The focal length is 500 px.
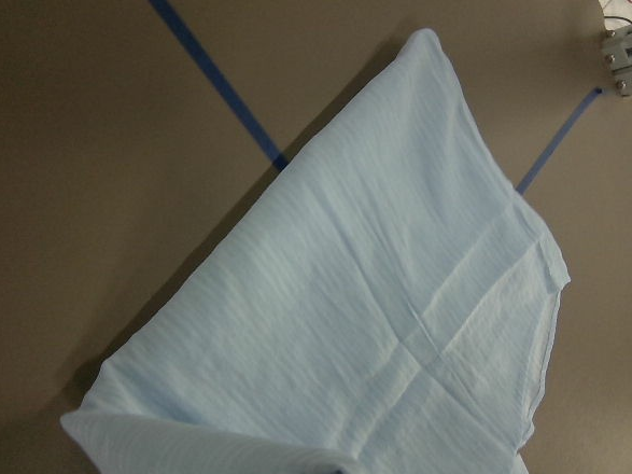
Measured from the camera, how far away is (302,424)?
1.158ft

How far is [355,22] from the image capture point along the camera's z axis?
1.244 feet

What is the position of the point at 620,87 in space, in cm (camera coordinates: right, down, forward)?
(33.1, -16.2, 54.0)

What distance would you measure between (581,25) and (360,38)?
28.8 cm

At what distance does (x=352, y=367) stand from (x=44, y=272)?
0.215 m

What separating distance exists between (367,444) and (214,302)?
0.166 metres

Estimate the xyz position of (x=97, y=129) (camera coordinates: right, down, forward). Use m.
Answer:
(-0.125, -0.061, 0.288)

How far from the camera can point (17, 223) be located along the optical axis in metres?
0.268

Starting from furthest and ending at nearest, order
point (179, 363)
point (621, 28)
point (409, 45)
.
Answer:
point (621, 28) > point (409, 45) > point (179, 363)

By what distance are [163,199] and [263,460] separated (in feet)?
0.592

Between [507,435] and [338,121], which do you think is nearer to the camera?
[338,121]

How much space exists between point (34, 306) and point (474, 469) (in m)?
0.369

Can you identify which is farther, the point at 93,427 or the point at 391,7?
the point at 391,7

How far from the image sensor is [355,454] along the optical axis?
0.372 m

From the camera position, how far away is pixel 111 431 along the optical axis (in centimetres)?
23.5

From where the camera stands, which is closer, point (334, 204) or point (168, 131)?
point (168, 131)

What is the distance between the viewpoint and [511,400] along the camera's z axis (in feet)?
1.507

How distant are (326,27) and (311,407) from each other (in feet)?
0.902

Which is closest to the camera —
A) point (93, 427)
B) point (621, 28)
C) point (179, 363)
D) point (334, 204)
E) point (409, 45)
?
point (93, 427)

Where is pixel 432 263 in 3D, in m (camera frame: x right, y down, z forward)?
(0.096, 0.022, 0.414)

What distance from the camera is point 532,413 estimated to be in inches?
18.68

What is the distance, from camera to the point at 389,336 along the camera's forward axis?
386mm

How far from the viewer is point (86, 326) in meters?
0.284
